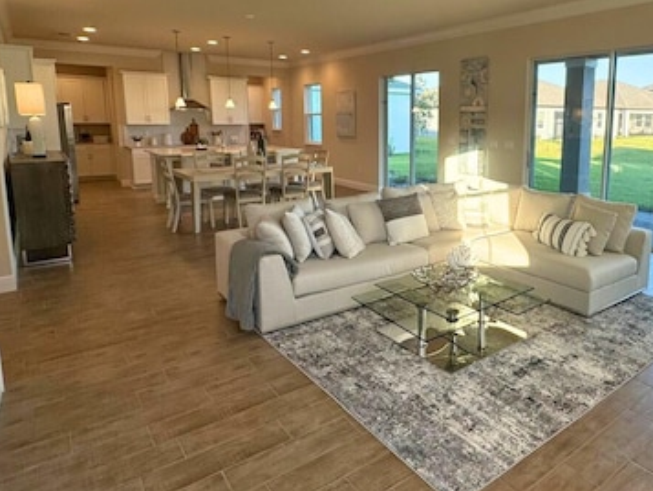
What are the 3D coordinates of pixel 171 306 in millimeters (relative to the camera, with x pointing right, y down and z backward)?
(-1181, 454, -4312)

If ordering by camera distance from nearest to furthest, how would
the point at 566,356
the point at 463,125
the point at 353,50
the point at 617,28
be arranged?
1. the point at 566,356
2. the point at 617,28
3. the point at 463,125
4. the point at 353,50

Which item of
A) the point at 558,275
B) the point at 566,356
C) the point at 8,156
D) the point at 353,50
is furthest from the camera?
the point at 353,50

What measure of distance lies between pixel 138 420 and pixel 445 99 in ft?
20.7

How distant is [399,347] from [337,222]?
1.15m

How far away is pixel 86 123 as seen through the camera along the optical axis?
11.5m

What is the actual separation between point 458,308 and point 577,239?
1334mm

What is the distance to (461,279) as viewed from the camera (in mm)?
3190

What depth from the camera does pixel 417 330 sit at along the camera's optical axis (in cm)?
323

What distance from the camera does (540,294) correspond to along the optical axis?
12.2ft

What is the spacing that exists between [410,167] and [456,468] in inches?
281

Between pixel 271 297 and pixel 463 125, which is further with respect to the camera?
pixel 463 125

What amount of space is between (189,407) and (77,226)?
5307 millimetres

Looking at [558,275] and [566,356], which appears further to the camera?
[558,275]

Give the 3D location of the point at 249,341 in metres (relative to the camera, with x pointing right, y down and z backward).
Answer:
(-0.47, 0.63, -3.59)

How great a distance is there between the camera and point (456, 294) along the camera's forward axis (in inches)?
126

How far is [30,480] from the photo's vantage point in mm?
2500

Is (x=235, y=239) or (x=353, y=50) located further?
(x=353, y=50)

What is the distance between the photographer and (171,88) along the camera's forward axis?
10720mm

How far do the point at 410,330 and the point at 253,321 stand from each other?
1.12 m

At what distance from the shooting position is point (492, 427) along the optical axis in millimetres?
2419

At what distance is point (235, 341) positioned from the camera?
3.61 m

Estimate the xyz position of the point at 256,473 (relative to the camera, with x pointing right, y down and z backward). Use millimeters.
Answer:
(-262, 981, -2360)
